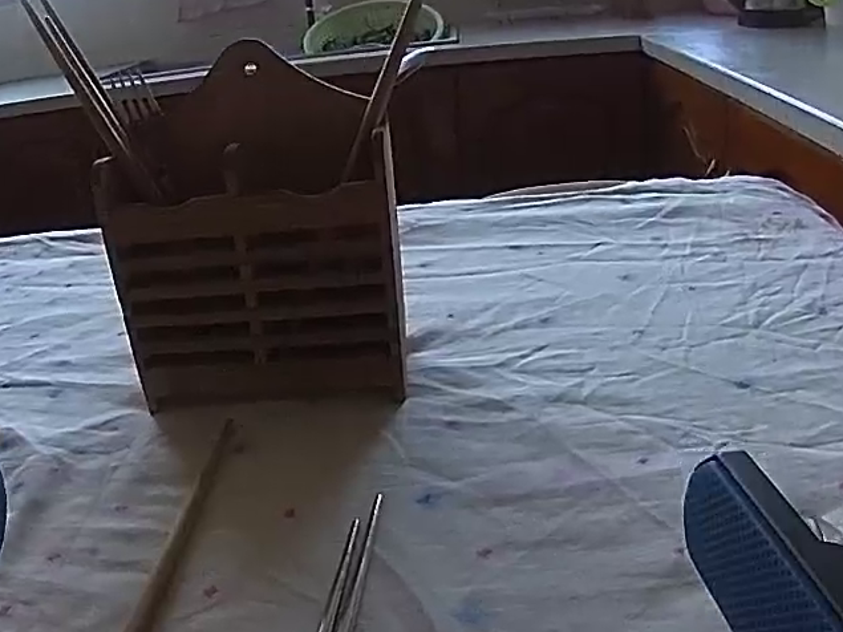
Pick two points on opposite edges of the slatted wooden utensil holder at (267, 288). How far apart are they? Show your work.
True span ≈ 19.2 cm
Opposite edges: (237, 44), (258, 398)
Apparent span = √((258 − 237)² + (398 − 44)²) = 355 px
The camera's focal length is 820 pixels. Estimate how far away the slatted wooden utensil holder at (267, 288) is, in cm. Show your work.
Depth = focal length × true span / apparent span = 820 × 19.2 / 355 = 44.3 cm
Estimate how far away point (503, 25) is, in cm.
177.9
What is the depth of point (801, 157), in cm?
75.8
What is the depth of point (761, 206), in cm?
60.6
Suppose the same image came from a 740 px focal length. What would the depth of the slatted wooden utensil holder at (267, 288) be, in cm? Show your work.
Depth = focal length × true span / apparent span = 740 × 19.2 / 355 = 40.0 cm
